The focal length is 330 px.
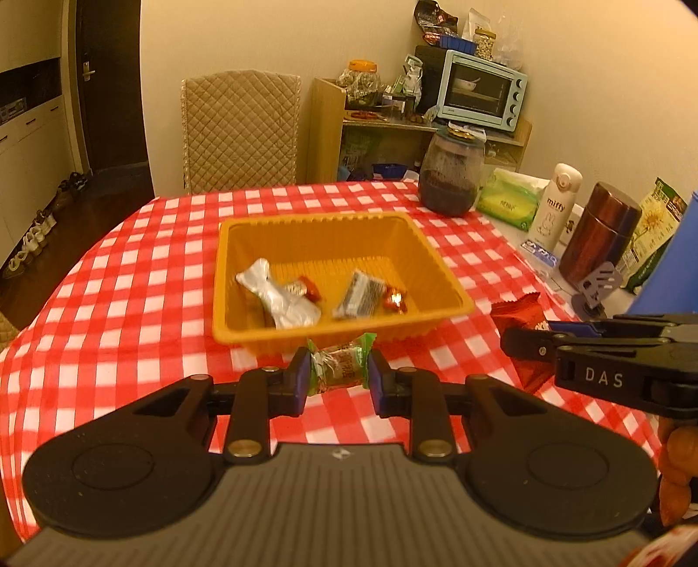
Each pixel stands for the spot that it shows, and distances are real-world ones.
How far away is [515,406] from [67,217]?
281.0 cm

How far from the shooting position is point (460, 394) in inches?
3.60

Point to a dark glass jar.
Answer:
(452, 175)

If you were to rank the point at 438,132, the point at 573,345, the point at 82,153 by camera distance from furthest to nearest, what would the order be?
1. the point at 82,153
2. the point at 438,132
3. the point at 573,345

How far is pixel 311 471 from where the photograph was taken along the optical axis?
5.4cm

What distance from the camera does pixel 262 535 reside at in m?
0.04

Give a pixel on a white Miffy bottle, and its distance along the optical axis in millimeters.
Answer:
(556, 201), 510 millimeters

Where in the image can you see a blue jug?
(674, 266)

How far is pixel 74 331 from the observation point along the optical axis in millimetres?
312

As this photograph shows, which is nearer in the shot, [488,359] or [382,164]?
[488,359]

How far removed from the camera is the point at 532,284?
48.2 cm

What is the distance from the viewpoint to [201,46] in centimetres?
96.5

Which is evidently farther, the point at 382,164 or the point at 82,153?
the point at 82,153

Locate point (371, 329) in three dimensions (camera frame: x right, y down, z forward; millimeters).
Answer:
(32, 55, 325)

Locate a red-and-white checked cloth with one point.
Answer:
[131,279]

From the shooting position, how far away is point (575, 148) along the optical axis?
3.166 feet

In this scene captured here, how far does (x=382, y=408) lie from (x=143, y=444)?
0.07 meters

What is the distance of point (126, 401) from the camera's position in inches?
10.53

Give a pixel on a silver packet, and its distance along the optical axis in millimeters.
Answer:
[282, 299], 351 millimeters

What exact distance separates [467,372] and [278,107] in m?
1.07

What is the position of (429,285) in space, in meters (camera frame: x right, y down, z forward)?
(0.114, 0.013, 0.404)

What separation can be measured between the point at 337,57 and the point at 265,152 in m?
0.53

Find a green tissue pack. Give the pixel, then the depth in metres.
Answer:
[508,199], 0.640 metres
